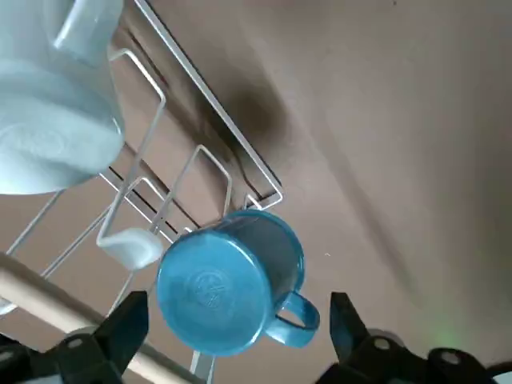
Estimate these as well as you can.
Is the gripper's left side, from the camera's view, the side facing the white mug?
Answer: Yes
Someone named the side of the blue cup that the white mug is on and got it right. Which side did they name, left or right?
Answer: Left
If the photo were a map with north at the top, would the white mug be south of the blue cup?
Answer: No
